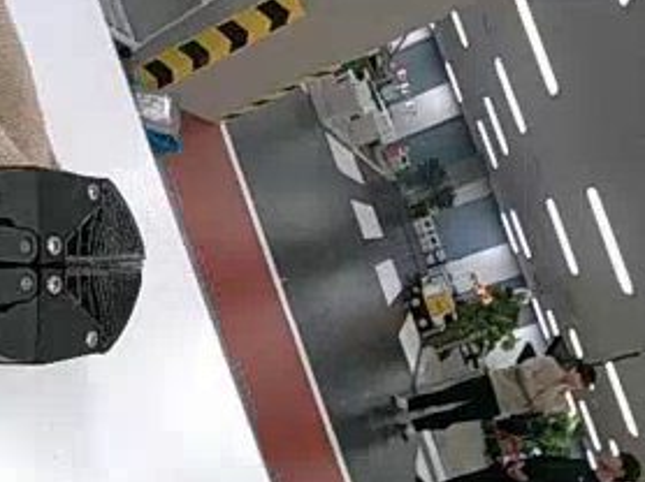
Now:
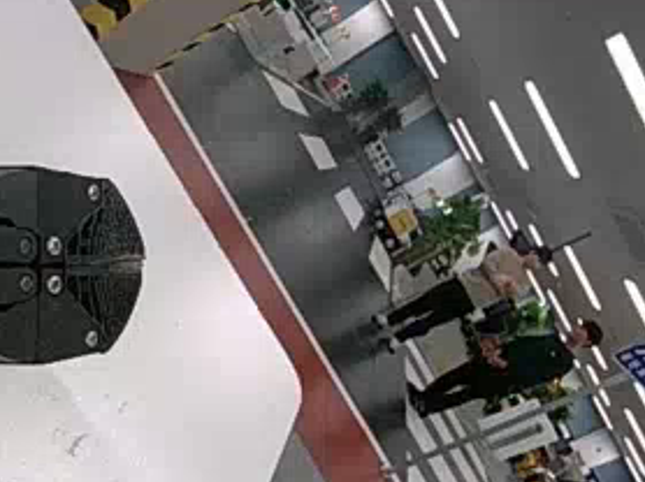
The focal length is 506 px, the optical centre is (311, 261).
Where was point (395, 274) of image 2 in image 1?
[423, 355]
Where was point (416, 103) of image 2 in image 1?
[471, 186]
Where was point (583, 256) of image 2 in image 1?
[626, 376]
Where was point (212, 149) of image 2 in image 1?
[261, 202]
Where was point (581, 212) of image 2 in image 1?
[630, 330]
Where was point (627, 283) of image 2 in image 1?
out of view
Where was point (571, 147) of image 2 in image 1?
[629, 262]
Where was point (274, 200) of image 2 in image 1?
[314, 261]
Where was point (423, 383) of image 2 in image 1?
[433, 481]
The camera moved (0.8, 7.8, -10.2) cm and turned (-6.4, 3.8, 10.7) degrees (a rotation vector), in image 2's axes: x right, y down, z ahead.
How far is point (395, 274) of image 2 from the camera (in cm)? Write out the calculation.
Same point in image 1: (423, 355)
Lens distortion: small
With the camera's turn undone = (423, 355) rotated by (6.4, -3.8, -10.7) degrees = (397, 278)
Shift in y = 278 - 274 = 4 px, too small to triangulate
Depth: about 825.8 cm
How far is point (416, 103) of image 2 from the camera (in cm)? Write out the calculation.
Same point in image 1: (471, 186)
Lens distortion: small
With the camera's turn undone = (471, 186) rotated by (6.4, -3.8, -10.7) degrees = (417, 103)
Shift in x = 417 - 416 = 1 px, too small to triangulate
Depth: about 1249.6 cm
